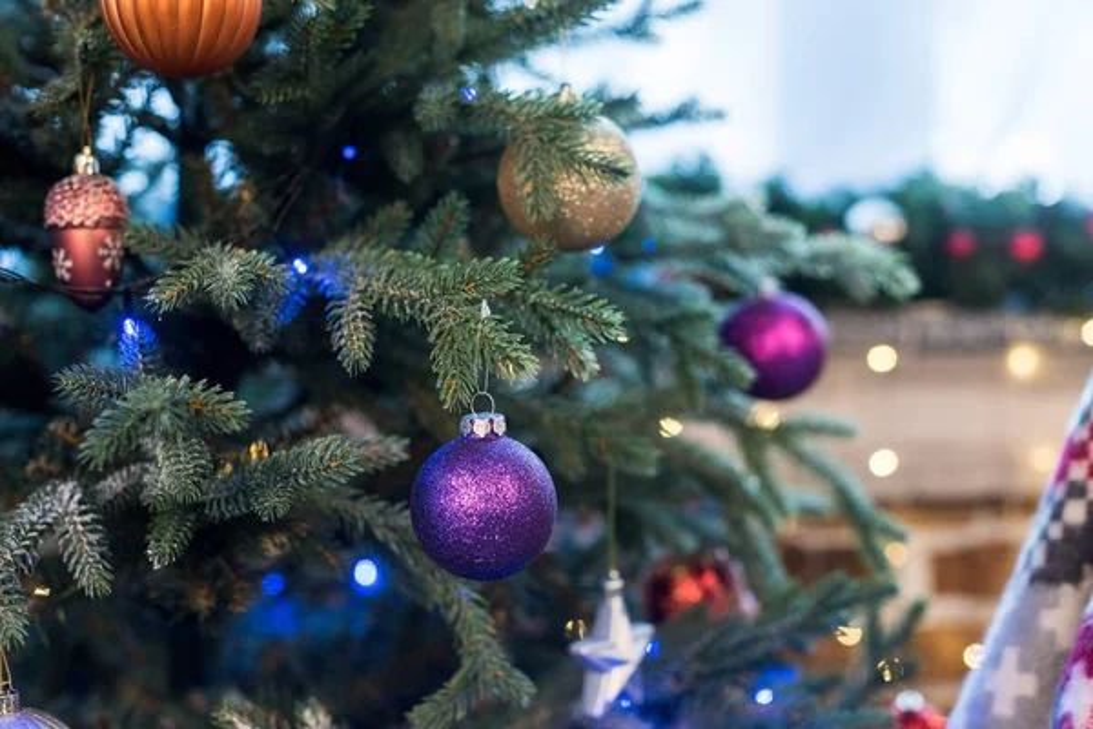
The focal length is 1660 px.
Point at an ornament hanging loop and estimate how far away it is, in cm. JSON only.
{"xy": [483, 367], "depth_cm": 70.9}
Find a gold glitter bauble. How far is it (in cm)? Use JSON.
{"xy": [578, 195], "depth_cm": 80.0}
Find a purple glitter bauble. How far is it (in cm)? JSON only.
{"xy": [483, 503], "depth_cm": 69.2}
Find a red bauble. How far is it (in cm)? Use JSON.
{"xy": [86, 232], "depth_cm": 78.9}
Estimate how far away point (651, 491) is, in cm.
106.2
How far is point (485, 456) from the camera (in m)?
0.700
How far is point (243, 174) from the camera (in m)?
0.854
